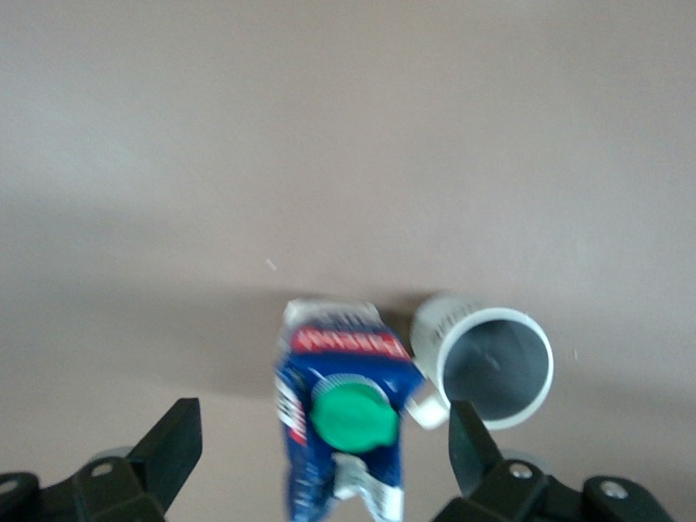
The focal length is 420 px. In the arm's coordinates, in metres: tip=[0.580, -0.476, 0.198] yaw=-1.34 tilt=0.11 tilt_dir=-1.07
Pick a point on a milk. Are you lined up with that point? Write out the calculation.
Milk: pixel (346, 418)
Spot straight below the gripper: (320, 380)
Offset right in the picture ≈ 0.012 m
Offset up in the picture ≈ -0.017 m
Picture right, in the arm's axes = (cos(yaw), sin(yaw)) = (cos(-1.34), sin(-1.34)) = (0.229, -0.973)
Picture up, in the arm's axes = (-sin(yaw), cos(yaw)) = (0.973, 0.229)
Move = offset right × picture right + offset up × picture up = 0.012 × (0.229, -0.973) + (-0.017) × (0.973, 0.229) = (-0.014, -0.016) m
Goal = tip + move = (0.580, -0.476) + (-0.014, -0.016) = (0.566, -0.492) m
Length of the move = √((-0.014)² + (-0.016)²) = 0.021 m
Lined up (within 0.02 m)? 0.021 ≥ 0.02, so no
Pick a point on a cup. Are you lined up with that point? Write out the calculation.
Cup: pixel (495, 364)
Spot straight below the gripper: (320, 380)
Offset right in the picture ≈ 0.145 m
Offset up in the picture ≈ -0.030 m, ignoring height (the point only appears above the landing spot because of the viewpoint)
Picture right, in the arm's axes = (cos(yaw), sin(yaw)) = (cos(-1.34), sin(-1.34)) = (0.229, -0.973)
Picture up, in the arm's axes = (-sin(yaw), cos(yaw)) = (0.973, 0.229)
Move = offset right × picture right + offset up × picture up = 0.145 × (0.229, -0.973) + (-0.030) × (0.973, 0.229) = (0.004, -0.148) m
Goal = tip + move = (0.580, -0.476) + (0.004, -0.148) = (0.584, -0.624) m
Length of the move = √(0.004² + (-0.148)²) = 0.148 m
Lined up (within 0.02 m)? 0.148 ≥ 0.02, so no
